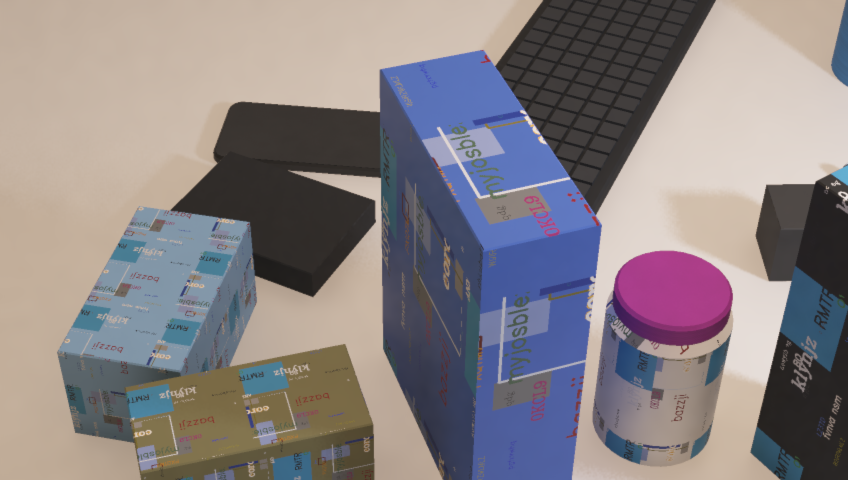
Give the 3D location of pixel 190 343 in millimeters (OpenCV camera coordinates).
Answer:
(-134, 59, 831)

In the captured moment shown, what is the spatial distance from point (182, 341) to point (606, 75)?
45.3 cm

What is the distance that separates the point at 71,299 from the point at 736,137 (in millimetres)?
506

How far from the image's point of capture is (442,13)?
1.23 m

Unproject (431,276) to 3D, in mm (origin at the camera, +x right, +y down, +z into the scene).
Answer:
(4, 19, 772)

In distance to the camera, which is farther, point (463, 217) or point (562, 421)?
point (562, 421)

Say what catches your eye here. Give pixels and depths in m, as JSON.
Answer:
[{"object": "jar", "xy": [662, 357], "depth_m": 0.790}]

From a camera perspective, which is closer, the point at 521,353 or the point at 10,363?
the point at 521,353

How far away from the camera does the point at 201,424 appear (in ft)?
2.56

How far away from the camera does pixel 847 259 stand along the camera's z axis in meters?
0.73

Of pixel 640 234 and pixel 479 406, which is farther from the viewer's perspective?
pixel 640 234

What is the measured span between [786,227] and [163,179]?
443mm

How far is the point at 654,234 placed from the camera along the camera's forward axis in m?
1.01

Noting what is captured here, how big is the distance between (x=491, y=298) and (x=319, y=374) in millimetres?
152

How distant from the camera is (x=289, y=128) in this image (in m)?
1.09

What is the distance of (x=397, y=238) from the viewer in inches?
32.53

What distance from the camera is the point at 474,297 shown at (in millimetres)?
703

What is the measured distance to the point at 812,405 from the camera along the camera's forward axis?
2.615 ft
